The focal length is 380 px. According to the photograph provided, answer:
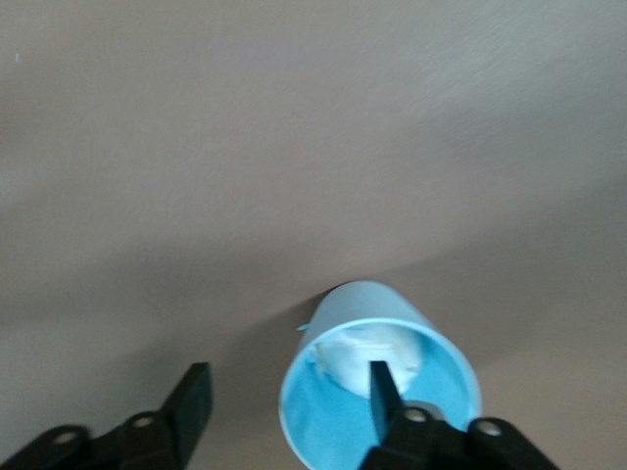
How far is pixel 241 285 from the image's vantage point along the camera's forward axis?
0.224m

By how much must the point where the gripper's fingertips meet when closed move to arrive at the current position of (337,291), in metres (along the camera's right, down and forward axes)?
(0.023, -0.029, 0.047)

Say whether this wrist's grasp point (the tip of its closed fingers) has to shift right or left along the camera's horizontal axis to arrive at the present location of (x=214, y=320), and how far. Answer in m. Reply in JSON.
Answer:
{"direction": "left", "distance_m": 0.051}

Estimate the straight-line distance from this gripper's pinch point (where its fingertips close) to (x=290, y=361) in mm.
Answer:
71

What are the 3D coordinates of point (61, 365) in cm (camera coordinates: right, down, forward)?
(-16.3, 8.3, 24.0)

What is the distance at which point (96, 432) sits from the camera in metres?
0.248

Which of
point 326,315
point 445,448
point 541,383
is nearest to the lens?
point 445,448

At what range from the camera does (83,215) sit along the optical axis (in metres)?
0.221

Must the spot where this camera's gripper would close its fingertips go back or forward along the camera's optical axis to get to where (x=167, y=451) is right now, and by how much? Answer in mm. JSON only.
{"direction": "back", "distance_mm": 74}

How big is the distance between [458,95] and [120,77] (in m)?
0.183

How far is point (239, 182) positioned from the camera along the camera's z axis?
0.700 feet

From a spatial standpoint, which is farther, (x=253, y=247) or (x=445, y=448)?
(x=253, y=247)

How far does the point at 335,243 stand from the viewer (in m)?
0.217

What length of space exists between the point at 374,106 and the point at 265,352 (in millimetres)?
156

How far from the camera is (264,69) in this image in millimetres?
202

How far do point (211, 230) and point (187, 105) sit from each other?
70mm

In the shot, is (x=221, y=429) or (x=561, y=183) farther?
(x=221, y=429)

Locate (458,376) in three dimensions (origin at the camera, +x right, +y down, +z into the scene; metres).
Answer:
(0.057, 0.056, 0.151)

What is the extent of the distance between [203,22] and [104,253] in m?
0.142

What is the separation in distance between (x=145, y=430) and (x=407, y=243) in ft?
0.514

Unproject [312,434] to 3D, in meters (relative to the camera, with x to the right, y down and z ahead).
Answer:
(-0.002, 0.084, 0.159)

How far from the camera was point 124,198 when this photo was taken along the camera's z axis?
217mm

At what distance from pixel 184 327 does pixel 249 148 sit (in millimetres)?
115

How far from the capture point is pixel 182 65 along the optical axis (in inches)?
8.00

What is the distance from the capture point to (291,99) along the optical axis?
20.4 cm

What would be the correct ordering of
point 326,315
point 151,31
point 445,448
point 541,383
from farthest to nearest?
point 541,383 > point 151,31 > point 326,315 > point 445,448
